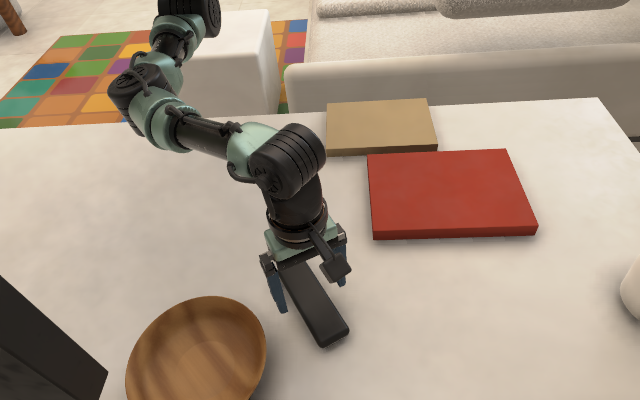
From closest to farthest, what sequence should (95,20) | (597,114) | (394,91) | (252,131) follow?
(252,131)
(597,114)
(394,91)
(95,20)

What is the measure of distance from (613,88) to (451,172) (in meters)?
1.009

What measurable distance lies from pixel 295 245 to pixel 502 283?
345mm

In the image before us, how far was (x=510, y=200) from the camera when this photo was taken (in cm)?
70.9

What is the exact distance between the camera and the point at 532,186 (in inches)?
29.97

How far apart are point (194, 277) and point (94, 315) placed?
0.511 feet

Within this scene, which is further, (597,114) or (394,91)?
(394,91)

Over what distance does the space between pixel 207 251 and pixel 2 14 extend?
344.4 centimetres

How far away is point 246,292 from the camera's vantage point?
65.7 centimetres

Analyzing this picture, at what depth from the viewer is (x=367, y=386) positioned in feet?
1.794

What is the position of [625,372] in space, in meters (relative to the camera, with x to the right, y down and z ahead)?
(0.383, 0.216, 0.534)

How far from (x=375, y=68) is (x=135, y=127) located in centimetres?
94.3

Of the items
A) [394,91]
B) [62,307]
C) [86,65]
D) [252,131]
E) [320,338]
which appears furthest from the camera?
[86,65]

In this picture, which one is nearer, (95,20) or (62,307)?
(62,307)

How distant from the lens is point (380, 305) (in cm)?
62.4

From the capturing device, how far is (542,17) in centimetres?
176.7

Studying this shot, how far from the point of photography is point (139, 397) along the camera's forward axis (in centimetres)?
53.0

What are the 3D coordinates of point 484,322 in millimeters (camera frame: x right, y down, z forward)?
(230, 171, 593)

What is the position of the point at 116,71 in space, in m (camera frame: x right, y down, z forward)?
(-1.256, -0.793, 2.626)

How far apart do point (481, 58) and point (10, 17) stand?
11.048 ft

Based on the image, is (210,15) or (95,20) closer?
(210,15)

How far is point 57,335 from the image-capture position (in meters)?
0.323

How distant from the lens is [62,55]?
9.310 ft
